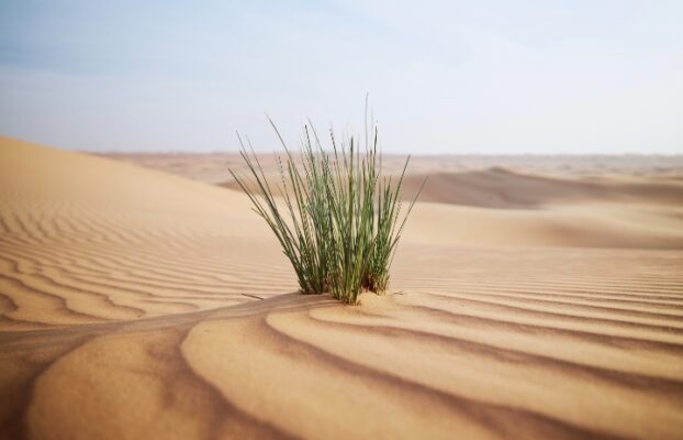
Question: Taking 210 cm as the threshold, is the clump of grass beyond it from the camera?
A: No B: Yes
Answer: A

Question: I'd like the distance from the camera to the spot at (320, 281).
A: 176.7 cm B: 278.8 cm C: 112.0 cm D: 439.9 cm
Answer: C

